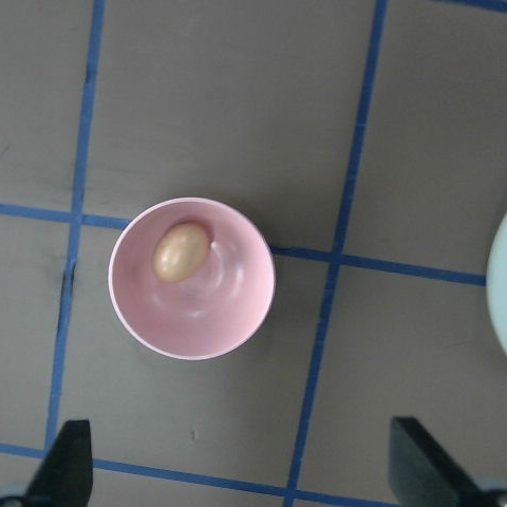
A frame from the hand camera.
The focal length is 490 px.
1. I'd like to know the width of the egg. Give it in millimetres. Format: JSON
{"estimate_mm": 59}
